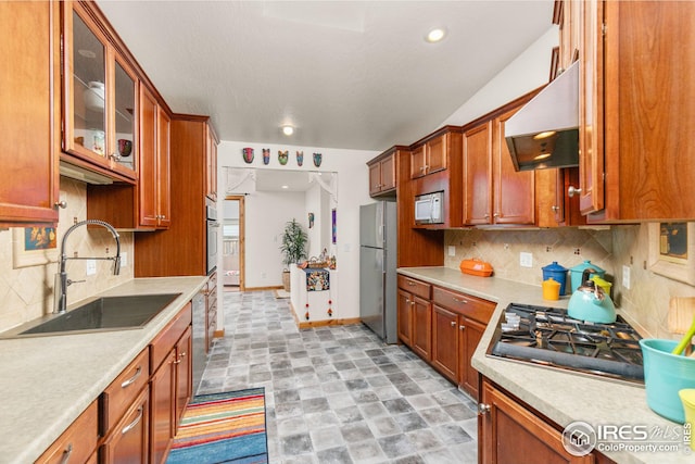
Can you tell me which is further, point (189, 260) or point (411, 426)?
point (189, 260)

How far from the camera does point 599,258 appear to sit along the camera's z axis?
203 cm

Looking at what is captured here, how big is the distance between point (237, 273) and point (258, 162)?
4.22 meters

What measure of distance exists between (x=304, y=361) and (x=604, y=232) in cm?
278

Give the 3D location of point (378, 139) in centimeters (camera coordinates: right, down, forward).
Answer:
(41, -123, 404)

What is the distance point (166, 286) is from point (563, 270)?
2965mm

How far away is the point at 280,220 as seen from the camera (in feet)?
23.3

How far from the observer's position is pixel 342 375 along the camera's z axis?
2.83 meters

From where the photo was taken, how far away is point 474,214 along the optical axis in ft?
8.89

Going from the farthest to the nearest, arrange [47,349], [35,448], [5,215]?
1. [47,349]
2. [5,215]
3. [35,448]

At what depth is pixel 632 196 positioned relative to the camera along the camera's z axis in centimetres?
71

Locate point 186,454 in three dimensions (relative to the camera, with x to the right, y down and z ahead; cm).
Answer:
(-98, 135, 183)

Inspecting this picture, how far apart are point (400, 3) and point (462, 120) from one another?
5.56 ft

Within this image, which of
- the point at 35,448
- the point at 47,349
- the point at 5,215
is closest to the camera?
the point at 35,448

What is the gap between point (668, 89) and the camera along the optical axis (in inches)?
27.5

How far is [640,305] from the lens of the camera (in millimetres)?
1453

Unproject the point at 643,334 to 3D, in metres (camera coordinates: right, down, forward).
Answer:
(1.32, 0.45, 1.35)

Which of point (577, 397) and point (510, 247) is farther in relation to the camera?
point (510, 247)

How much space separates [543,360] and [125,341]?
5.26ft

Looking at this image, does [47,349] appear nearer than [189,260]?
Yes

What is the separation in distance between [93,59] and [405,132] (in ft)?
10.1

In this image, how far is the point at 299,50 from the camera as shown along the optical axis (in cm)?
218

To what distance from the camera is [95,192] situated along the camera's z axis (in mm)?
2004
